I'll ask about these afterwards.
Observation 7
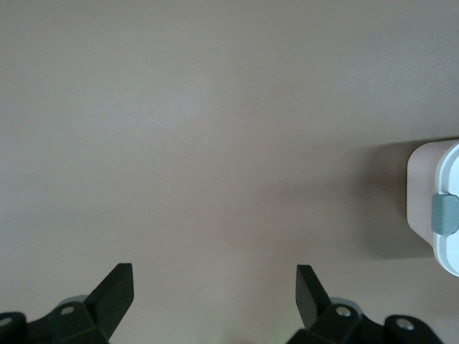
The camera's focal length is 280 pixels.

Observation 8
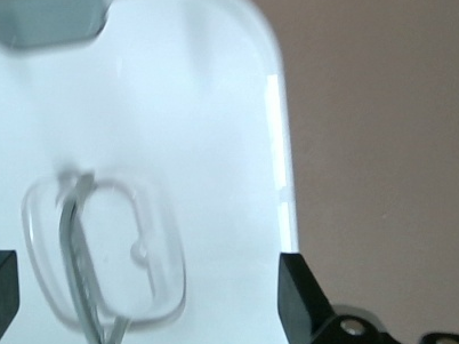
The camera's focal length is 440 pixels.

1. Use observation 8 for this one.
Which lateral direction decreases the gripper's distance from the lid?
Left.
